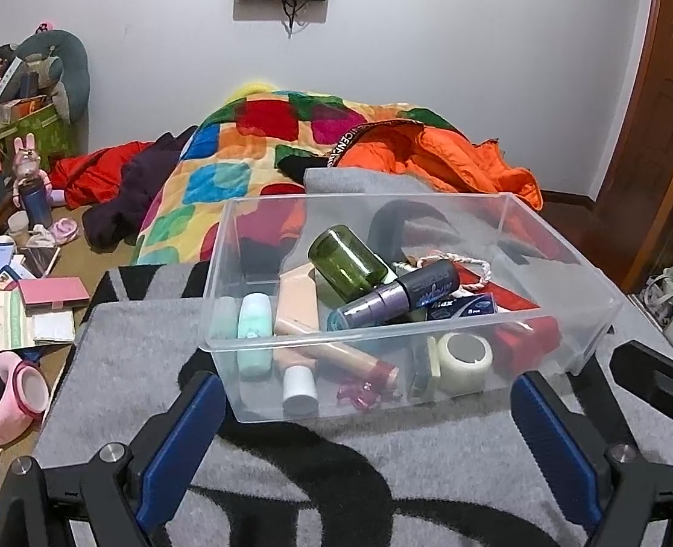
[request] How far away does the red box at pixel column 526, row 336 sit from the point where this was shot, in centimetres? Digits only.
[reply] 19.1
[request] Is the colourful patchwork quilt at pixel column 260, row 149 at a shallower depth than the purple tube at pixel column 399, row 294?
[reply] no
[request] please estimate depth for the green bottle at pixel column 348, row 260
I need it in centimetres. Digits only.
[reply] 27.5
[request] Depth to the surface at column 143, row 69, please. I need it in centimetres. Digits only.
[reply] 137.8
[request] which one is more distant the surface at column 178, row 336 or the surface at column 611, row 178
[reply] surface at column 611, row 178
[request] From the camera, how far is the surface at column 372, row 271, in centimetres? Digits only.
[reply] 26.3
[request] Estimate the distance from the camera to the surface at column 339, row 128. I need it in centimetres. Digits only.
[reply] 84.6
